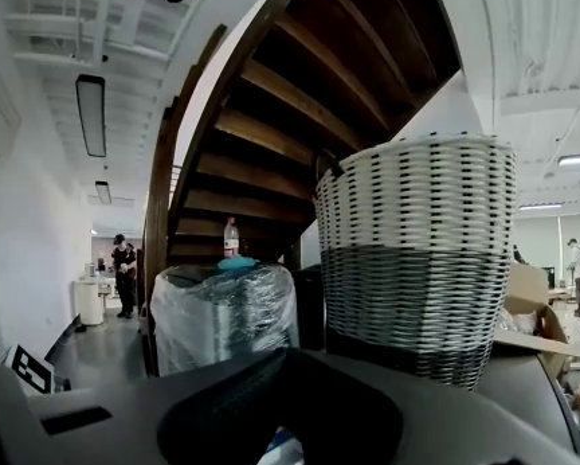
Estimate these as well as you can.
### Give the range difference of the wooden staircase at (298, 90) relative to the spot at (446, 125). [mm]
-164 mm

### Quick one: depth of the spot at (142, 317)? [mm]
1415 mm

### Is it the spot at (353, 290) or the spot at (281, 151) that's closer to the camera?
the spot at (353, 290)

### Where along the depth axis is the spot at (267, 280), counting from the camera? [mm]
791 mm

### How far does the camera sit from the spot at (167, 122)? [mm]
1436 mm

